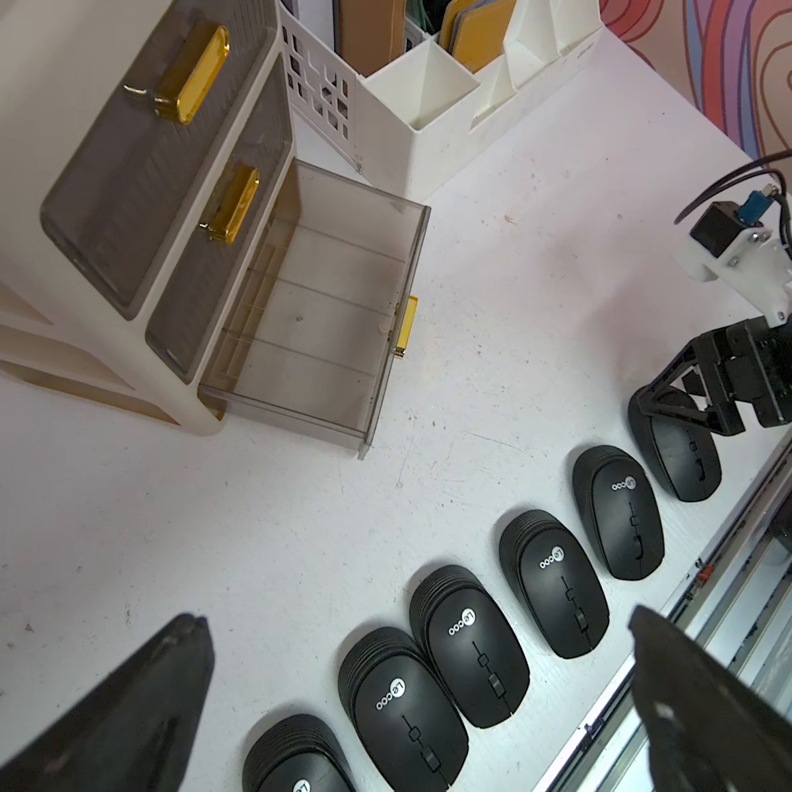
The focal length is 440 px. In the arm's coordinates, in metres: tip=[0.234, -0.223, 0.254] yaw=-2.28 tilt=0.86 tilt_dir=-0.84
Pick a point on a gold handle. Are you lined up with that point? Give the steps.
Gold handle: at (234, 207)
Spot straight below the gripper: (365, 598)
Error right in the picture ≈ -0.085 m
Error up in the picture ≈ 0.191 m
Picture right, in the arm's axes = (cos(yaw), sin(yaw)) = (cos(-2.28), sin(-2.28)) = (-0.651, -0.759)
Picture up, in the arm's axes = (-sin(yaw), cos(yaw)) = (0.759, -0.651)
Move = error right * picture right + error up * picture up = -0.085 * (-0.651, -0.759) + 0.191 * (0.759, -0.651) = (0.200, -0.060) m
Target = tip + move = (0.234, -0.223) + (0.200, -0.060) = (0.434, -0.283) m
Distance to move = sqrt(0.200^2 + (-0.060)^2) = 0.209 m
Lined up (within 0.02 m)? 0.209 >= 0.02, so no
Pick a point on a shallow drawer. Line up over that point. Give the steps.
Shallow drawer: at (185, 317)
Spot straight below the gripper: (365, 598)
Error right in the picture ≈ -0.107 m
Error up in the picture ≈ 0.135 m
Picture right, in the arm's axes = (cos(yaw), sin(yaw)) = (cos(-2.28), sin(-2.28)) = (-0.651, -0.759)
Picture up, in the arm's axes = (-sin(yaw), cos(yaw)) = (0.759, -0.651)
Move = error right * picture right + error up * picture up = -0.107 * (-0.651, -0.759) + 0.135 * (0.759, -0.651) = (0.172, -0.007) m
Target = tip + move = (0.234, -0.223) + (0.172, -0.007) = (0.406, -0.230) m
Distance to move = sqrt(0.172^2 + (-0.007)^2) = 0.172 m
Lined up before moving (within 0.02 m)? 0.172 >= 0.02, so no
